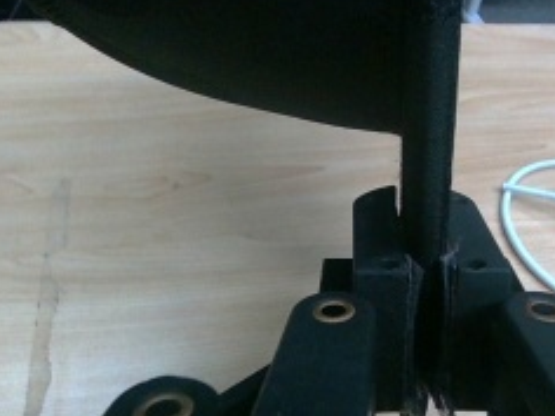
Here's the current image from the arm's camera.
Estimate how far from the lens the surface at (243,313) is.

Roughly 0.255 m from the viewpoint.

i need the depth for the surface at (71,168)

Estimated at 0.321 m.

Which one is more in the foreground, the surface at (530,262) or the surface at (457,144)?

The surface at (530,262), by the look of it.

